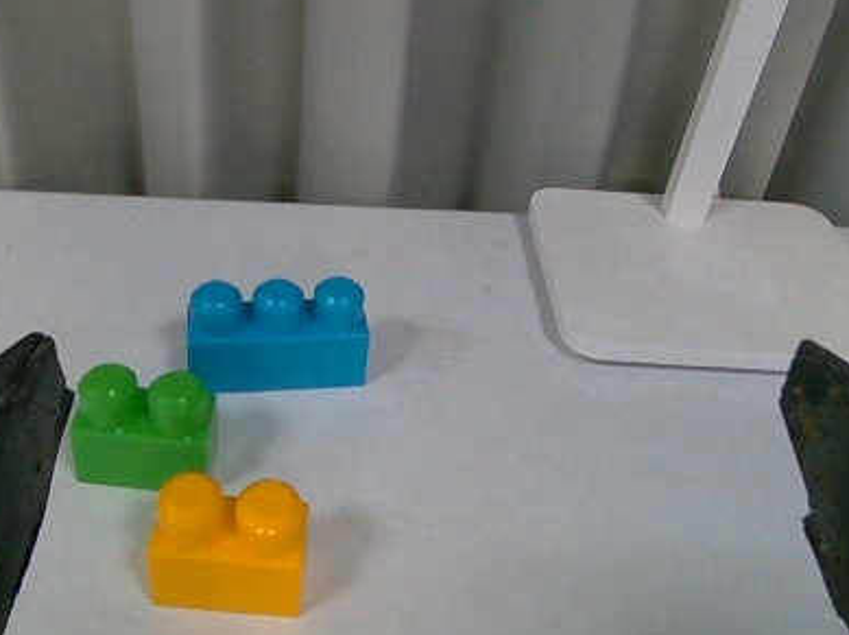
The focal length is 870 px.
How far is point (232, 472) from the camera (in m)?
0.43
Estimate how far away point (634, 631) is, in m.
0.37
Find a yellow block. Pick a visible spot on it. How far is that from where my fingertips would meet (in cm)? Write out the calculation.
Where the fingertips would meet: pixel (418, 362), depth ≈ 10.2 cm
Yellow block: pixel (228, 548), depth ≈ 34.9 cm
Forward = object depth − fingertip depth = 34.9 − 10.2 = 24.7 cm
Right of the fingertips ≈ -5.1 cm
Down from the fingertips ≈ 12.0 cm
Straight-line distance = √(forward² + right² + down²) = √(24.7² + (-5.1)² + 12.0²) = 27.9 cm
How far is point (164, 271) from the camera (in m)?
0.58
